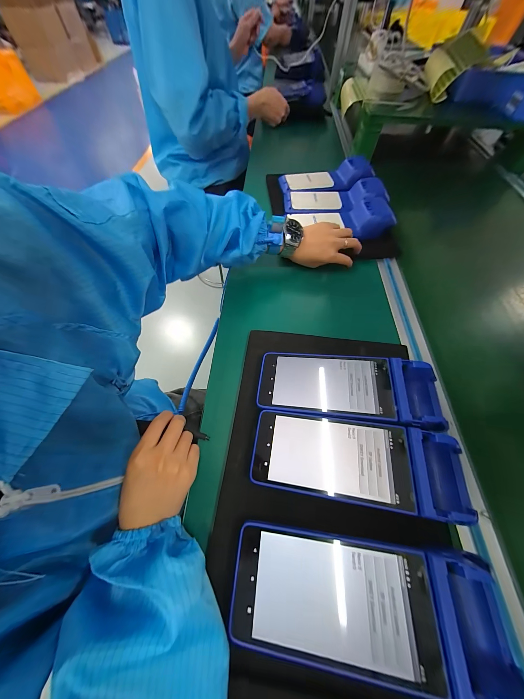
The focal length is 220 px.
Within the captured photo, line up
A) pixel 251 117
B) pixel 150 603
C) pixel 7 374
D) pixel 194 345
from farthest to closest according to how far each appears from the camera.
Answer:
pixel 194 345 > pixel 251 117 > pixel 150 603 > pixel 7 374

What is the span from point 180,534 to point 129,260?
289 mm

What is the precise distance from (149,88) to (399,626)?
115.8cm

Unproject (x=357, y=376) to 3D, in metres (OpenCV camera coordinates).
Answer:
(0.120, 0.034, 0.280)

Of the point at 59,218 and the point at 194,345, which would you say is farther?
the point at 194,345

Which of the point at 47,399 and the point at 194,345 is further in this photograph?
the point at 194,345

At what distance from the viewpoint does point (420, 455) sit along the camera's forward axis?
0.749 feet

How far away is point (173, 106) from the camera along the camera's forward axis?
0.634 meters

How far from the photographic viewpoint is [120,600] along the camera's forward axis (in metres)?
0.184

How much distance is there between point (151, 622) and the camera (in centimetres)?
16.6

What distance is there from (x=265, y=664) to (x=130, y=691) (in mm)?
106

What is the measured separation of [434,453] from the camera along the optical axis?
0.265m

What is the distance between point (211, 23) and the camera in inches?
23.27

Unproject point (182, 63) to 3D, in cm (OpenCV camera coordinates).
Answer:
(-21.2, -76.4, 59.6)

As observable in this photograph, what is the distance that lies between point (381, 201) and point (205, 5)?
0.719m

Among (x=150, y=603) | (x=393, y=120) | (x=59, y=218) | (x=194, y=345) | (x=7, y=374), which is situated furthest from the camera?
(x=194, y=345)

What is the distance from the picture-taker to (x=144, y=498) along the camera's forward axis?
0.687 ft

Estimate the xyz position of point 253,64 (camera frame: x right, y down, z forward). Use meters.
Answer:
(-0.046, -1.603, 1.254)

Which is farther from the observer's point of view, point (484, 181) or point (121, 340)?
point (484, 181)

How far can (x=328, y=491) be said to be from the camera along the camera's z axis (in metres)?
0.223

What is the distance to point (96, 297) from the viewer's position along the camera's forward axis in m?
0.226

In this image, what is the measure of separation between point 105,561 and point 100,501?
0.055 meters

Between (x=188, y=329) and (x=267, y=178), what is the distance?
1322mm
